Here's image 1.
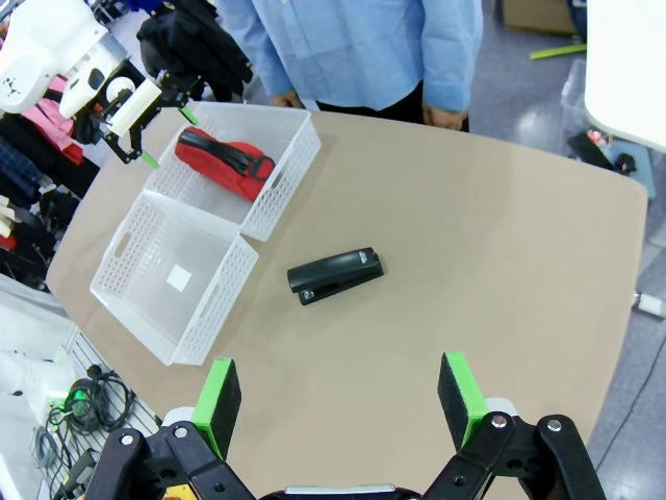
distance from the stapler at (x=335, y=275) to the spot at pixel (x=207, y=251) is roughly 10.5 inches
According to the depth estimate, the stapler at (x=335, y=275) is 18.2 inches from the camera.
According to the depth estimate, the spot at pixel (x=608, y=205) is 15.8 inches from the camera.
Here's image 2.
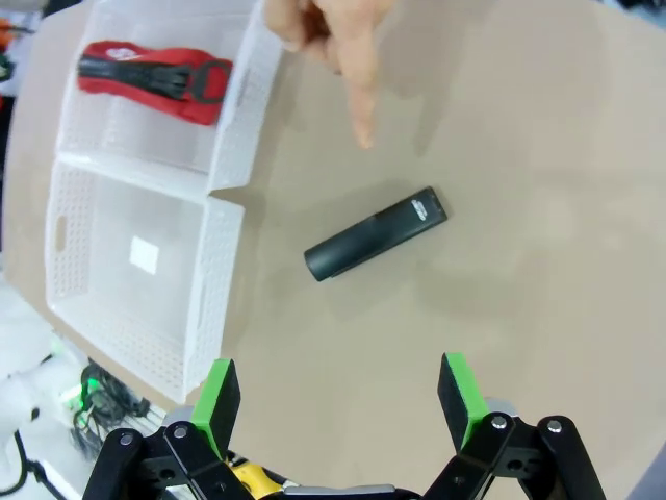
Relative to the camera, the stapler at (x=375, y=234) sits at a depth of 11.3 inches.
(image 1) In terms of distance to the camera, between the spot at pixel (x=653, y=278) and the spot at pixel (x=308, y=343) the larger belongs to the spot at pixel (x=653, y=278).
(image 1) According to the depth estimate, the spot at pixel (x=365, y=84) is 24.3 inches from the camera.
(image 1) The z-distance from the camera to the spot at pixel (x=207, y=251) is 24.3 inches.
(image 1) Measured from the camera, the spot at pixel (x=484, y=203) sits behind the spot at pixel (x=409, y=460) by 3.4 inches.
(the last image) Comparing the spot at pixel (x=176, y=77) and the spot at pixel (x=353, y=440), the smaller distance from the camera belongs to the spot at pixel (x=176, y=77).
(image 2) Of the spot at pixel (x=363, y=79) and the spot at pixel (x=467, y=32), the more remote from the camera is the spot at pixel (x=467, y=32).
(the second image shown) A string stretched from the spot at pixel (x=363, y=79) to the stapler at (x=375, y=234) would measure 4.8 inches.
